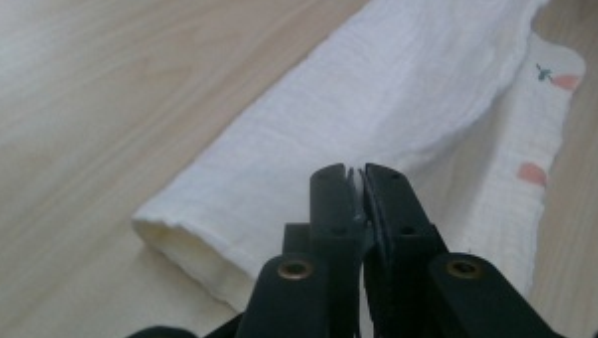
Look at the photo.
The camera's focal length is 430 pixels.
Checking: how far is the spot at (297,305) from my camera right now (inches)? about 2.5 in
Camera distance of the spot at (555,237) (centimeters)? about 20.4 cm
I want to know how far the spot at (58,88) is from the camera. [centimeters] about 21.1 cm
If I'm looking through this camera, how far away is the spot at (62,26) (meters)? about 0.237 m
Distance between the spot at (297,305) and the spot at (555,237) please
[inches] about 7.4 in
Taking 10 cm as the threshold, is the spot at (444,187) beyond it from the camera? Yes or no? yes
